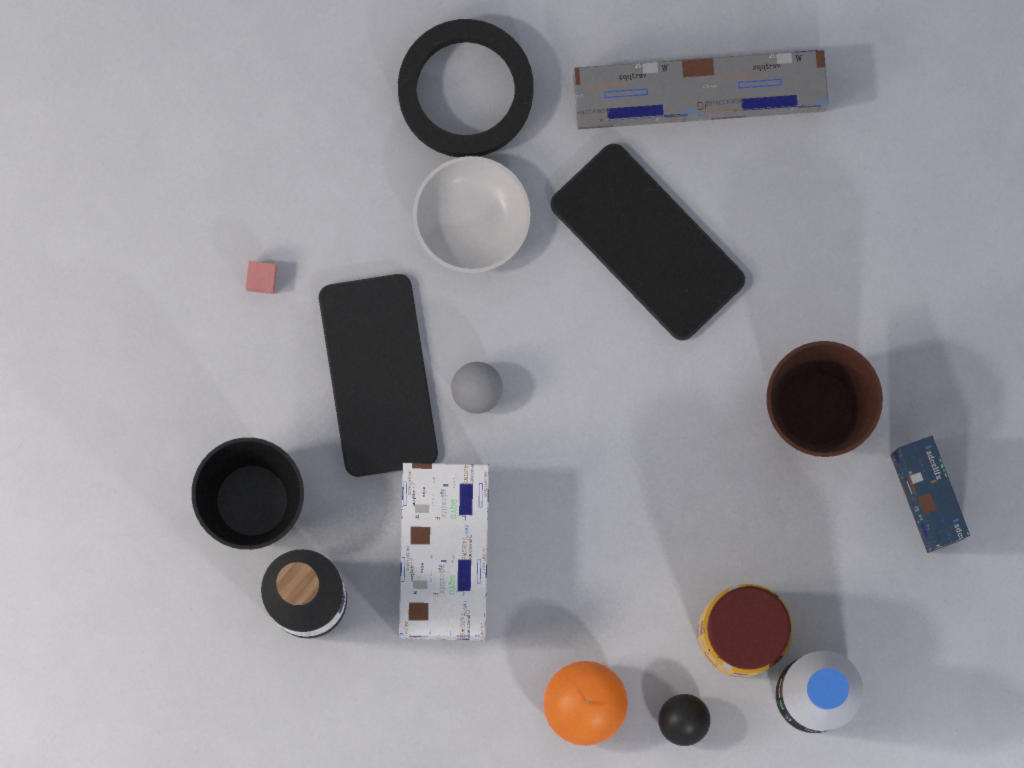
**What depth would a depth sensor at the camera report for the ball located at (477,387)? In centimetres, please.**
353 centimetres

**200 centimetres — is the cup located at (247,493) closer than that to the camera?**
nope

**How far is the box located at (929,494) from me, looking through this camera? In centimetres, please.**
350 centimetres

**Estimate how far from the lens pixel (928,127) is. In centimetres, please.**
359 centimetres

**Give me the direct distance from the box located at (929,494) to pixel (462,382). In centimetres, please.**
36 centimetres

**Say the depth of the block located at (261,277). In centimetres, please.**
355 centimetres

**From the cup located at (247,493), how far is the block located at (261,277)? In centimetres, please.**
17 centimetres

